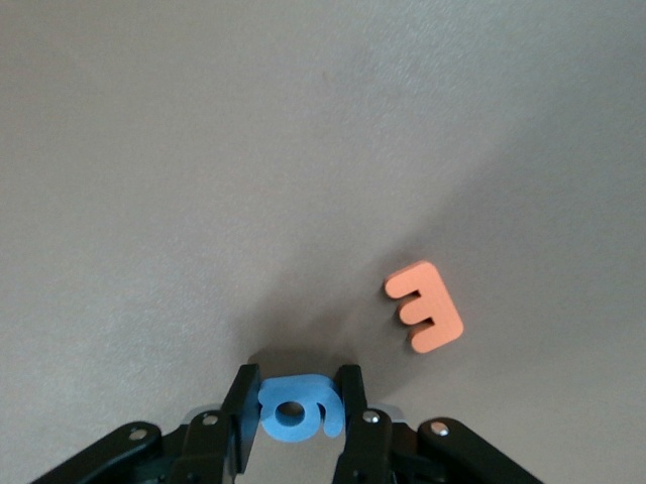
Input: What would you say the width of the orange letter located at (425, 306) is in inches? Number only.
Output: 0.8
Input: What is the longest dimension of the orange letter located at (425, 306) in inches? Number only.
Output: 1.3
Input: Give an estimate of the distance between the orange letter located at (425, 306) and the blue letter located at (296, 407). Give it in inches. Number only.
Output: 2.6
